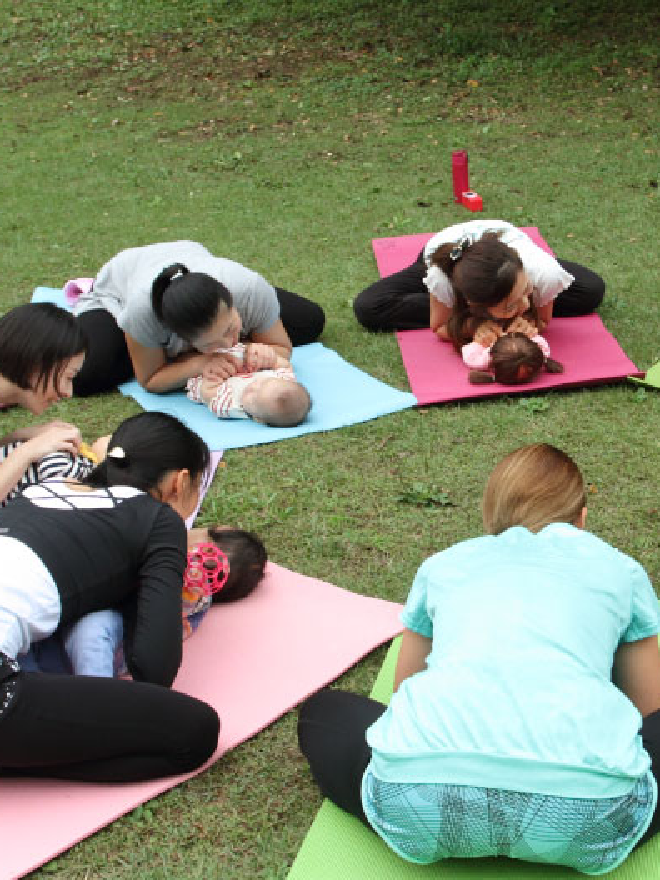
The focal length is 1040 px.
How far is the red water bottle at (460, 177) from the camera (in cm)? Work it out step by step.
Edges: (459, 150), (462, 204)
True size ≈ 40.6 cm
Size in the image = √((462 − 459)² + (204 − 150)²) = 54 px
Depth = focal length × true size ÷ size in the image = 1040 × 40.6 ÷ 54 = 781.9 cm
